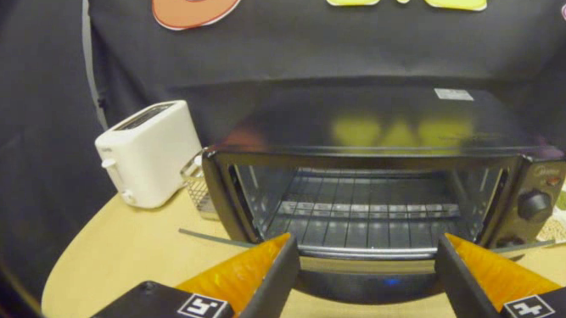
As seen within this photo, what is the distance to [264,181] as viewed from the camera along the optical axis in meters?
0.324

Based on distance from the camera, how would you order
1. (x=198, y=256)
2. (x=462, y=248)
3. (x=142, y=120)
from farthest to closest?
(x=142, y=120)
(x=198, y=256)
(x=462, y=248)

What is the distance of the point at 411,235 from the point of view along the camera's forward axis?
0.953 ft

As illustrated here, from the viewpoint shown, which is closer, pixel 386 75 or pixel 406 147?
pixel 406 147

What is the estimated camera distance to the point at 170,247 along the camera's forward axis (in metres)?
0.393

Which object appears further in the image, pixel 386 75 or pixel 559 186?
pixel 386 75

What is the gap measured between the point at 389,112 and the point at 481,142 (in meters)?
0.113

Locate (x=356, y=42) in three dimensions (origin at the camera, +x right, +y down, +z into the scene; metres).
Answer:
(0.140, -0.276, 0.504)

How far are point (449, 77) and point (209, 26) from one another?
566 millimetres

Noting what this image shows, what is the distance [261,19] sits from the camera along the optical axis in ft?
1.729

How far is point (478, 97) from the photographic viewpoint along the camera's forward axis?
295 millimetres

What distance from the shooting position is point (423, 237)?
0.926ft

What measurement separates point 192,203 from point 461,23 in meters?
0.690

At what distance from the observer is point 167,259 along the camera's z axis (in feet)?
1.204

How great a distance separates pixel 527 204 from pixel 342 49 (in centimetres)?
48.0

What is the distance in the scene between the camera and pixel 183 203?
50.1cm

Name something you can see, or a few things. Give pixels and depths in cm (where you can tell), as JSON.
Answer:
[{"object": "white toaster", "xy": [148, 153], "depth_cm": 45.0}, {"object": "control knobs", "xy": [535, 204], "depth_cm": 16.4}, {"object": "bench", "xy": [142, 250]}, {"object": "small wire basket", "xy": [195, 181]}, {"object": "toaster oven", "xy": [380, 181], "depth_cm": 40.0}]

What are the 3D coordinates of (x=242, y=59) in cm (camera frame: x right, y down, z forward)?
(-10.4, -24.7, 57.6)
